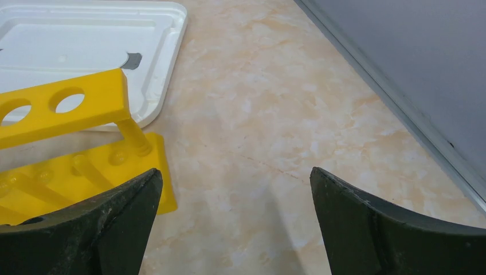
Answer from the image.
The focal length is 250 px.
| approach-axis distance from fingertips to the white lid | 23 centimetres. |
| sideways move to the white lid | Left by 23 centimetres. |
